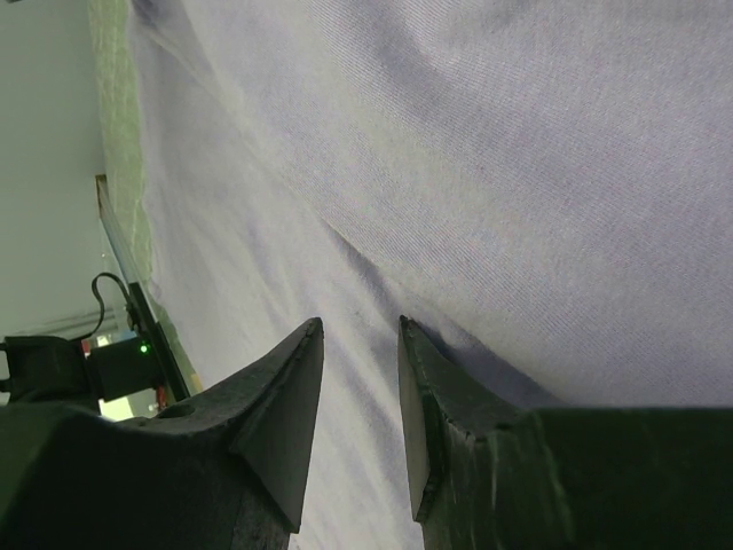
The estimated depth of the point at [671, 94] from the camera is 77 mm.
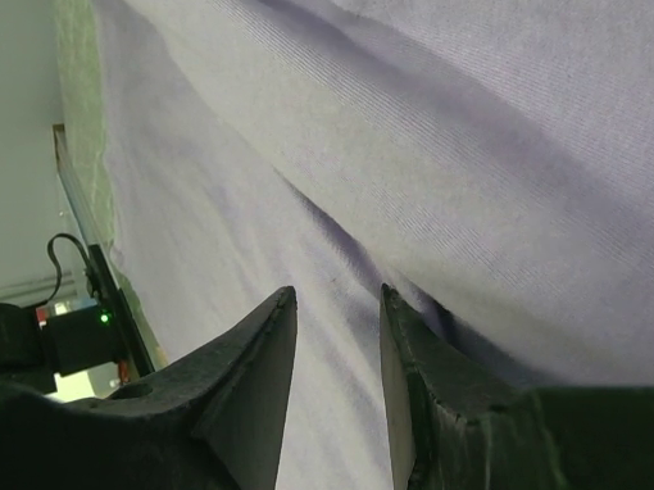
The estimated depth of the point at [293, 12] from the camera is 152 mm.
